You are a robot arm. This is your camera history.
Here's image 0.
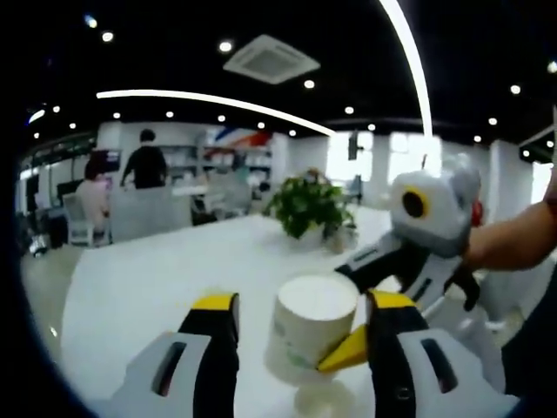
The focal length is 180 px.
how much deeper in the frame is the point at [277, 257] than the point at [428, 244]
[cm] 61.0
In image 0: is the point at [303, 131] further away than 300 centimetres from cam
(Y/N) Y
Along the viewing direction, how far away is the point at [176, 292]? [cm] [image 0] 43.3
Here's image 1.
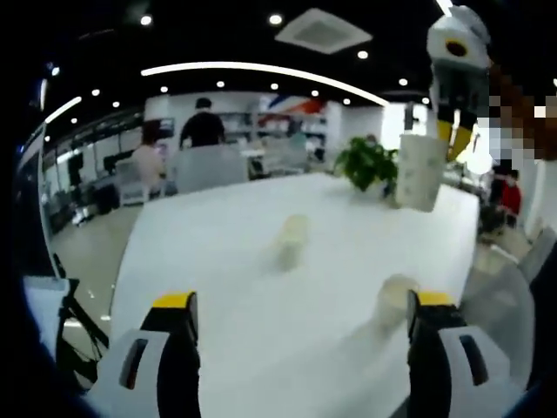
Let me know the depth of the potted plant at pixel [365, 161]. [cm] 73.8
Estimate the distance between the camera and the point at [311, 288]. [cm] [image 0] 11.0
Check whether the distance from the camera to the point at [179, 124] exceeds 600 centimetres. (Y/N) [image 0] N
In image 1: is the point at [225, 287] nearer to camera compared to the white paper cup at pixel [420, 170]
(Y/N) N
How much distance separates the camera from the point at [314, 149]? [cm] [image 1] 595.6
